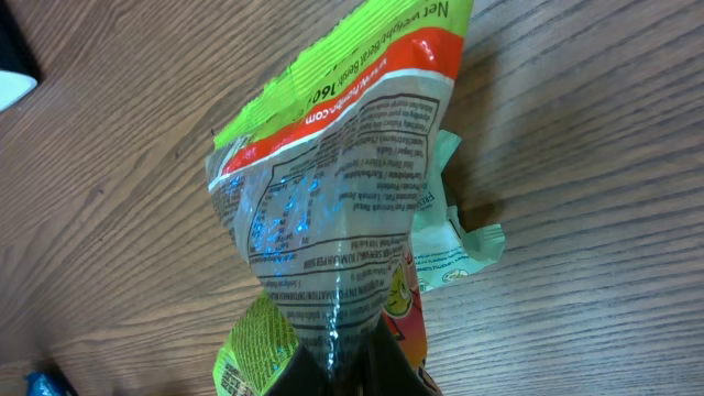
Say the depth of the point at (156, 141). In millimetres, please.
approx. 259 mm
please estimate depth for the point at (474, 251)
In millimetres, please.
approx. 168 mm
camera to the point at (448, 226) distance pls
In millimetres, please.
approx. 160 mm
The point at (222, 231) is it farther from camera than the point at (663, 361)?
yes
